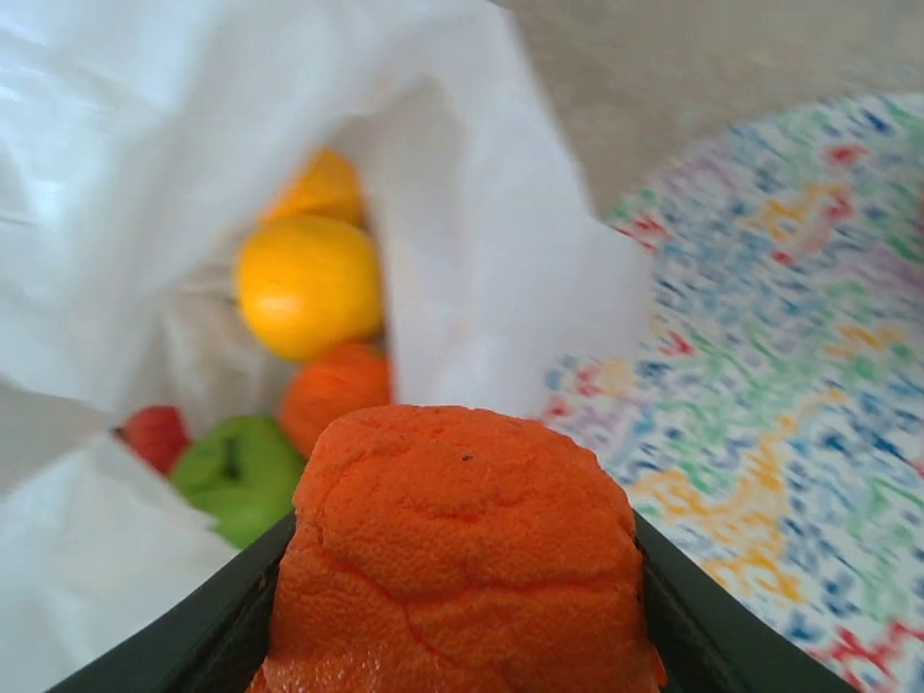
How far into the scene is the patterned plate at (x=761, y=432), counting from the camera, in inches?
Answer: About 9.0 in from the camera.
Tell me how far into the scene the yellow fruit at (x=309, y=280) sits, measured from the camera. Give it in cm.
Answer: The camera is 27.5 cm from the yellow fruit at (x=309, y=280).
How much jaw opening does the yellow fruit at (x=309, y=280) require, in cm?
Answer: The yellow fruit at (x=309, y=280): about 7.0 cm.
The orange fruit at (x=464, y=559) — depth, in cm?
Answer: 7.3 cm or so.
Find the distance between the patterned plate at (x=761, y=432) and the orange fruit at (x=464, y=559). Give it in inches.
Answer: I get 7.7 in.
